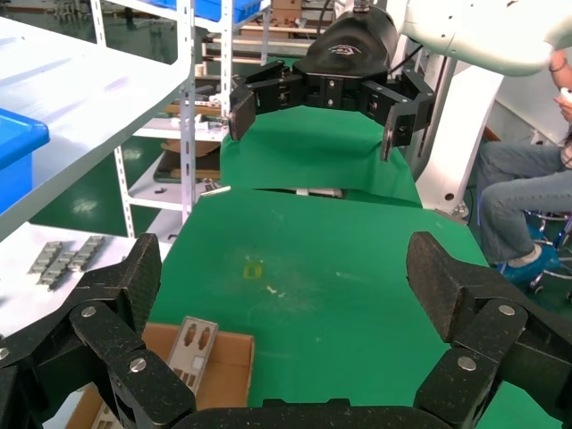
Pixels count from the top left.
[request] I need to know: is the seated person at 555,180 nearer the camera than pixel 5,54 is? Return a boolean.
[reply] false
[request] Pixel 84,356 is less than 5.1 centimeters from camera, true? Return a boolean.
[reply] false
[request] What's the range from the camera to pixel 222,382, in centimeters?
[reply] 50.3 centimeters
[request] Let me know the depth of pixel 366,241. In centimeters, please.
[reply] 81.0 centimeters
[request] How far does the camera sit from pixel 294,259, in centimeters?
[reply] 73.7 centimeters
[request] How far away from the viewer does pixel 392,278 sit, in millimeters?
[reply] 721 millimeters
